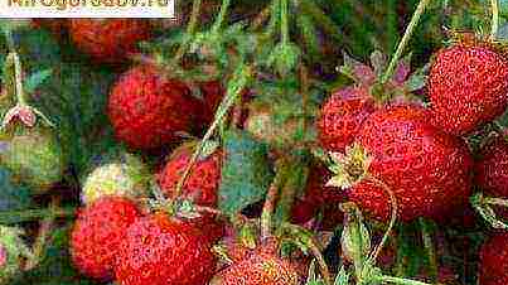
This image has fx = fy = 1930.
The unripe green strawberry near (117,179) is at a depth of 62 cm.
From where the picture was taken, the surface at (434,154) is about 53 cm away.
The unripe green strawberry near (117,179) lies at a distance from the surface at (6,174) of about 5 cm.
